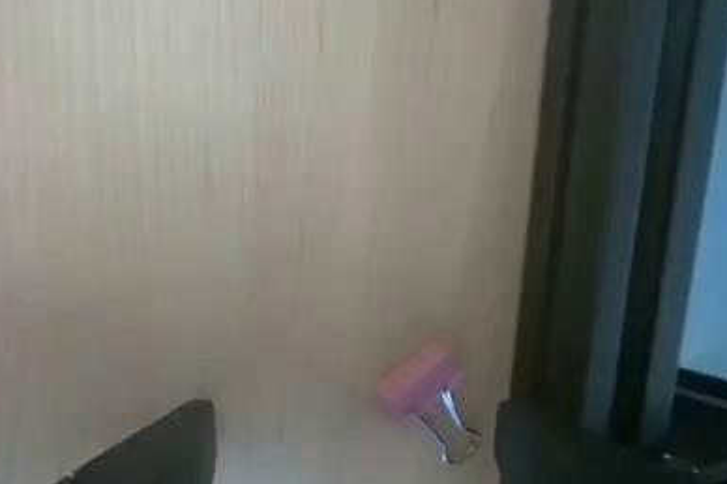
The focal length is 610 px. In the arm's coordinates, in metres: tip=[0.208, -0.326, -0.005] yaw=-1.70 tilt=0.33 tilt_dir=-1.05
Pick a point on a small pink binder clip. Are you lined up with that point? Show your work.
Small pink binder clip: at (422, 391)
Spot straight below the gripper: (341, 429)
Error right in the image ≈ 0.014 m
Error up in the image ≈ 0.007 m
Image right, in the arm's axes = (cos(yaw), sin(yaw)) = (cos(-1.70), sin(-1.70)) = (-0.129, -0.992)
Image up, in the arm's axes = (-sin(yaw), cos(yaw)) = (0.992, -0.129)
Move = error right · image right + error up · image up = 0.014 · (-0.129, -0.992) + 0.007 · (0.992, -0.129) = (0.005, -0.015) m
Goal = tip + move = (0.208, -0.326) + (0.005, -0.015) = (0.213, -0.341) m
Length of the move = √(0.005² + (-0.015)²) = 0.016 m
Lined up (within 0.02 m)? 0.016 < 0.02, so yes
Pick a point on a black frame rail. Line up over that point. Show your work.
Black frame rail: at (587, 218)
Spot straight below the gripper: (341, 429)
Error right in the image ≈ 0.041 m
Error up in the image ≈ 0.038 m
Image right, in the arm's axes = (cos(yaw), sin(yaw)) = (cos(-1.70), sin(-1.70)) = (-0.129, -0.992)
Image up, in the arm's axes = (-sin(yaw), cos(yaw)) = (0.992, -0.129)
Move = error right · image right + error up · image up = 0.041 · (-0.129, -0.992) + 0.038 · (0.992, -0.129) = (0.032, -0.046) m
Goal = tip + move = (0.208, -0.326) + (0.032, -0.046) = (0.240, -0.372) m
Length of the move = √(0.032² + (-0.046)²) = 0.056 m
Lined up to begin with (within 0.02 m)? 0.056 ≥ 0.02, so no
